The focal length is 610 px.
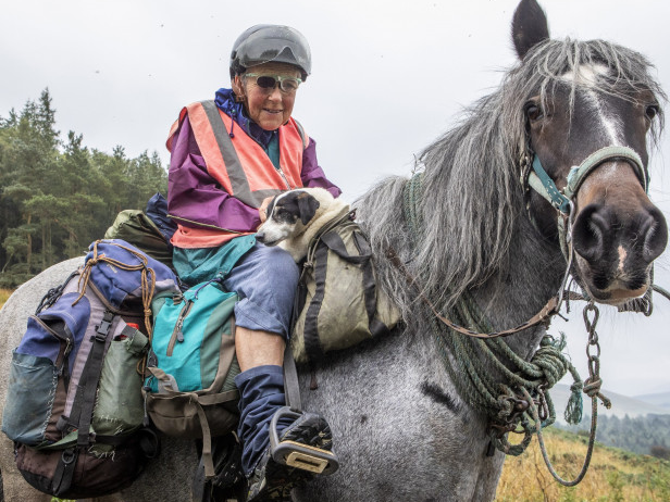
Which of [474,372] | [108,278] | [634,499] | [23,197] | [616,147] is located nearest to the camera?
[616,147]

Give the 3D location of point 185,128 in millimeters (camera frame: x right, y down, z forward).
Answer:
(-762, -623, 3123)

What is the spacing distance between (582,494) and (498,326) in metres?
5.34

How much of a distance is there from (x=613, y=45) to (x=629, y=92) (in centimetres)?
31

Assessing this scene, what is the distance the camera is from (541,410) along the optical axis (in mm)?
2621

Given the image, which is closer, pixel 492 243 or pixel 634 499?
pixel 492 243

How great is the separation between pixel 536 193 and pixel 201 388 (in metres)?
1.55

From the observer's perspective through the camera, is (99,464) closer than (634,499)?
Yes

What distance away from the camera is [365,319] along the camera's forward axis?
241 centimetres

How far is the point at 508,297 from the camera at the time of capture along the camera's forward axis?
2467 millimetres

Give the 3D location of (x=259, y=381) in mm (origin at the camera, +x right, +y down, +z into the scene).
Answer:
(-298, 518, 2398)

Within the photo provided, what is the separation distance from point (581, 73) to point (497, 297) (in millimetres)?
905

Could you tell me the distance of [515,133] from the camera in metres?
2.34

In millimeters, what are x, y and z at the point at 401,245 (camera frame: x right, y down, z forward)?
(299, -26, 2725)

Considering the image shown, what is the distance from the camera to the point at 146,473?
3.00 m

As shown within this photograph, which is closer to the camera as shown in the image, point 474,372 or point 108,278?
point 474,372

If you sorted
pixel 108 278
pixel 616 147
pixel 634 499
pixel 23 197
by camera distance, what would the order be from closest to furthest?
pixel 616 147 → pixel 108 278 → pixel 634 499 → pixel 23 197

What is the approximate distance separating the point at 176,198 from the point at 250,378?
1038 mm

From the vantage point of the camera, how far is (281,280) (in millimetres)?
2571

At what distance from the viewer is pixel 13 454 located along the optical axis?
10.8ft

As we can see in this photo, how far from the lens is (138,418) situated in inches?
107

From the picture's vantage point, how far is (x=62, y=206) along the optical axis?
4502 centimetres

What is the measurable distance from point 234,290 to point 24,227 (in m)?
49.2
